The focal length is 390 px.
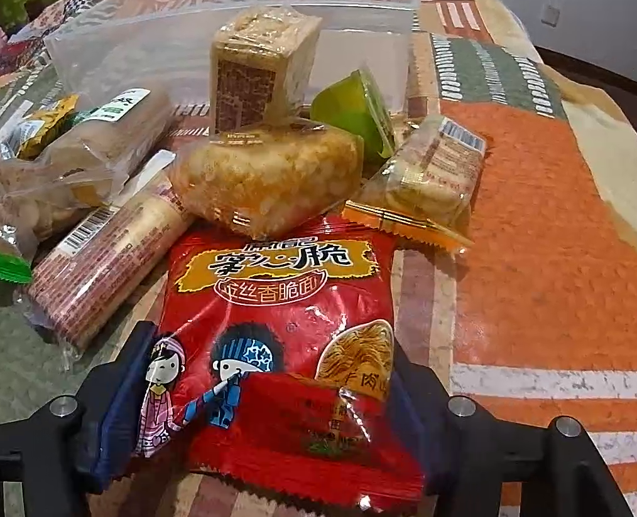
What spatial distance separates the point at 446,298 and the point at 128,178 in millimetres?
150

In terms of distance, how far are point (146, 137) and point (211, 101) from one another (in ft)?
0.15

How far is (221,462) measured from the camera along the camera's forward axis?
0.284 feet

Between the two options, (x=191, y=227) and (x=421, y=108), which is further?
(x=421, y=108)

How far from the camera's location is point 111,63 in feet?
0.69

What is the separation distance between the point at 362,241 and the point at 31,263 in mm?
137

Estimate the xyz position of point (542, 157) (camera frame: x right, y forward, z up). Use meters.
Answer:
(0.136, 0.199, 0.057)

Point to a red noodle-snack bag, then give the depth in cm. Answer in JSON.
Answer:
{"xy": [277, 272], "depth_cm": 11.6}

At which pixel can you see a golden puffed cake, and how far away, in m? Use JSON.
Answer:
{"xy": [271, 178], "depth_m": 0.134}

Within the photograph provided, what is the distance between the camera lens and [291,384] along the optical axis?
0.292ft

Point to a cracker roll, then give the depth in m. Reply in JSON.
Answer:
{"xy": [107, 266], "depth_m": 0.136}

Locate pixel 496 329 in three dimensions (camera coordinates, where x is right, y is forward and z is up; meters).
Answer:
(0.065, 0.129, -0.026)

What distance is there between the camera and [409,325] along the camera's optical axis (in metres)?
0.13

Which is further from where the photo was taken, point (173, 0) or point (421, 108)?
point (173, 0)

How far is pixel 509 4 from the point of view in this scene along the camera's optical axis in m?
1.30

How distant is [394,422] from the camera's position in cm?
8.7

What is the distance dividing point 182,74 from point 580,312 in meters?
0.25

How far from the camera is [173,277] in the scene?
0.12m

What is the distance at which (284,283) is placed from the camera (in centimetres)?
11.2

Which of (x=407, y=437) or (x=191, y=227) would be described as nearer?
(x=407, y=437)
